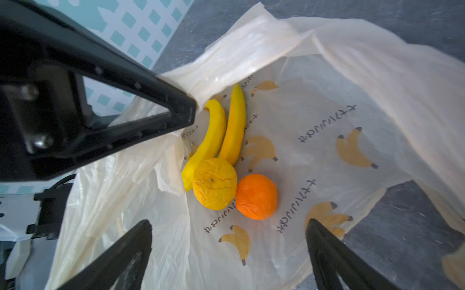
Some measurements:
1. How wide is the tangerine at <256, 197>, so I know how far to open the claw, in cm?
5.9 centimetres.
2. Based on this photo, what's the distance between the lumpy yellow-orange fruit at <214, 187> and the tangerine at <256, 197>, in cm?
5.9 centimetres.
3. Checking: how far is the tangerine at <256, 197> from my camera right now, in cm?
22.3 centimetres.
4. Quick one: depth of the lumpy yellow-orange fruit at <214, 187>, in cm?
22.0 centimetres.
